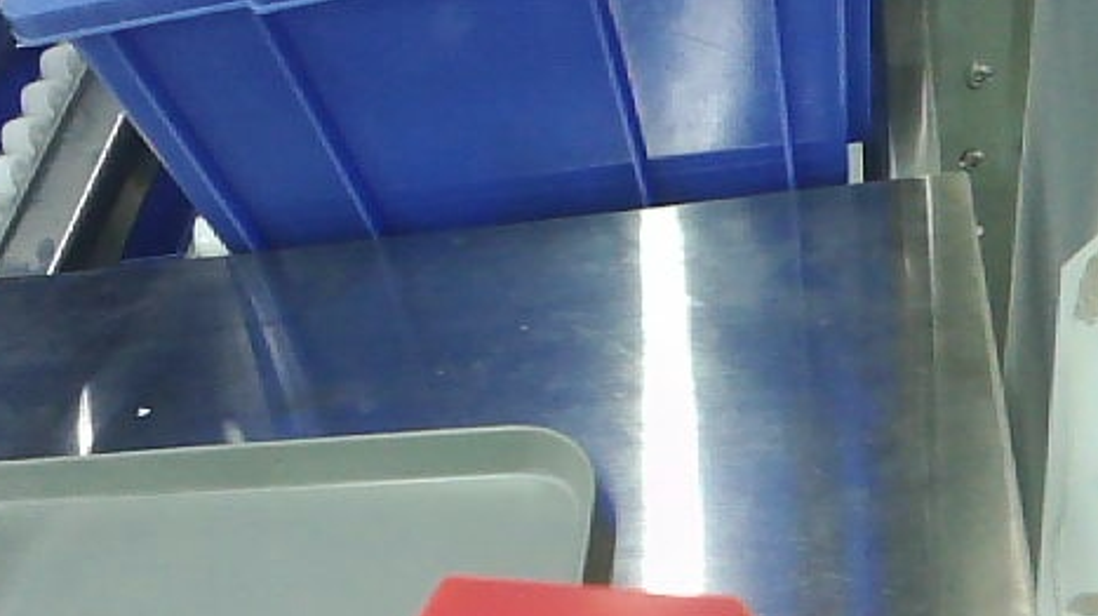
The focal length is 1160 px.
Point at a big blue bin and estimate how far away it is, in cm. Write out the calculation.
Position in the image: (323, 97)
Endpoints: (125, 103), (866, 103)
Span in pixels = 866 - 125 = 741 px
True span ≈ 32.5 cm
Depth = focal length · true span / span in pixels = 1160 · 32.5 / 741 = 50.9 cm
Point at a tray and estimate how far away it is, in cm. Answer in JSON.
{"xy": [114, 614], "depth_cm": 41.7}
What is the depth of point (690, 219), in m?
0.499
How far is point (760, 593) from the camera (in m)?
0.362
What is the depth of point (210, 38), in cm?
48.5
